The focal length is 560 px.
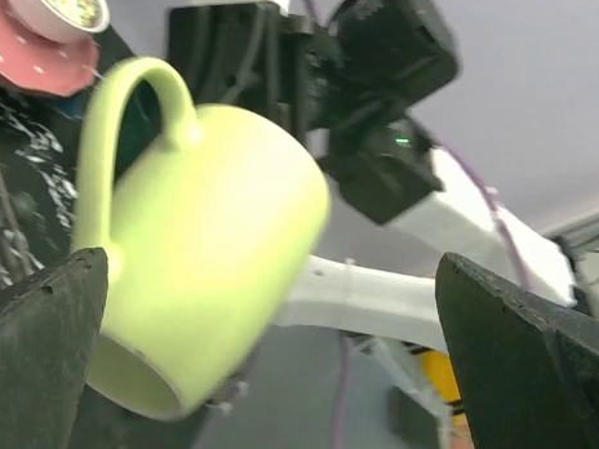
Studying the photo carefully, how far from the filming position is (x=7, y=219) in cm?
49.0

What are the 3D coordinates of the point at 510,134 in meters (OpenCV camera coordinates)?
(0.261, -0.112, 0.695)

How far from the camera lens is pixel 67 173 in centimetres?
56.5

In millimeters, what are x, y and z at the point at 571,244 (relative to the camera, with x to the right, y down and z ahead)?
(350, 25, 734)

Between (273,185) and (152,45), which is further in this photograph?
(152,45)

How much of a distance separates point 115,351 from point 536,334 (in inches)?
5.55

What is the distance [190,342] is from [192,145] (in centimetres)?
7.2

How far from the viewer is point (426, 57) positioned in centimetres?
32.4

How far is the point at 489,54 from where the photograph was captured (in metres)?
0.65

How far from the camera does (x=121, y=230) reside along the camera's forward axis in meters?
0.18

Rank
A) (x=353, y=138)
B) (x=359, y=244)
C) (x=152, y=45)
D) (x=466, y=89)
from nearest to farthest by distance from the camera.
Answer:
1. (x=353, y=138)
2. (x=466, y=89)
3. (x=152, y=45)
4. (x=359, y=244)

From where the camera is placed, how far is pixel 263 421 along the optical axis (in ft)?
2.14

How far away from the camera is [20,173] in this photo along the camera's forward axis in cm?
52.0

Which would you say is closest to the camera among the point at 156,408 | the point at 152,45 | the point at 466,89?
the point at 156,408

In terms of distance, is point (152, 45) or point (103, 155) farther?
point (152, 45)

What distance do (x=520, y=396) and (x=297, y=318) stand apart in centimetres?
42.6

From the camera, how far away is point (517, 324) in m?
0.10

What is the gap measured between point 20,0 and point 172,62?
32.7 cm

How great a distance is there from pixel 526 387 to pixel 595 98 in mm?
649

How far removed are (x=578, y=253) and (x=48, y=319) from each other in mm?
754

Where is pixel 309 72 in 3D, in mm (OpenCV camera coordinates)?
(5, -82, 300)

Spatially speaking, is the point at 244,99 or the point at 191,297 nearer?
the point at 191,297

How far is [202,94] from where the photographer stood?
265 mm
